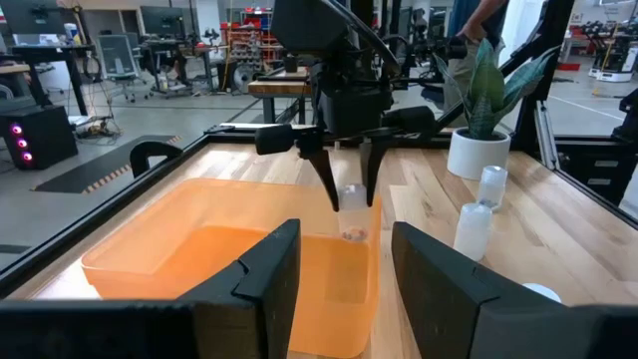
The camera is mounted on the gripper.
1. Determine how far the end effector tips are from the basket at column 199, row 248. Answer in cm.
33.5 centimetres away.
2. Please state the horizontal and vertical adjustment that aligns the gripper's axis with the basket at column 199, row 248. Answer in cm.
It's 16.1 centimetres left and 15.7 centimetres down in the gripper's frame.
